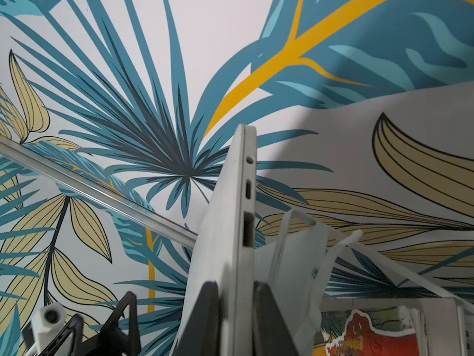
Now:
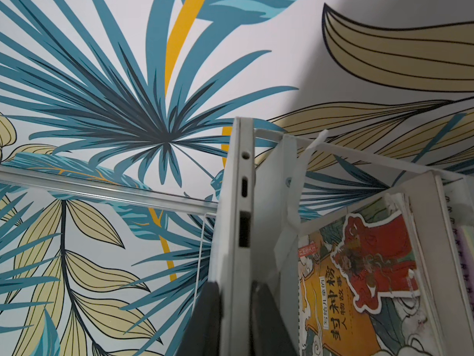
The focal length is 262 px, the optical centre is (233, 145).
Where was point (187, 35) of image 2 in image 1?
[244, 98]
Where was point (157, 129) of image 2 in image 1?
[183, 162]
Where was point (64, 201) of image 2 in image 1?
[69, 198]
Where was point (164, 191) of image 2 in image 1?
[166, 216]
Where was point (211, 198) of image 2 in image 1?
hidden
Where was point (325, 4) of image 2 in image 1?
[383, 113]
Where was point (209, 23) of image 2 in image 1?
[268, 95]
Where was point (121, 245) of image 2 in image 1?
[109, 259]
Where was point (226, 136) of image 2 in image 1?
hidden
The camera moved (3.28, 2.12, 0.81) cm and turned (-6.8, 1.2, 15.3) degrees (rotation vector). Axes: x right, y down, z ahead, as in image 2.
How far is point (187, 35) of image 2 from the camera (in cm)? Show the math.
In image 1: (244, 98)
Lens distortion: small, but non-square pixels can throw off triangulation
Depth by eye: about 24.3 cm
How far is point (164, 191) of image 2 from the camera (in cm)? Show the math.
In image 1: (166, 216)
Lens distortion: small, but non-square pixels can throw off triangulation
Depth by eye: about 66.1 cm
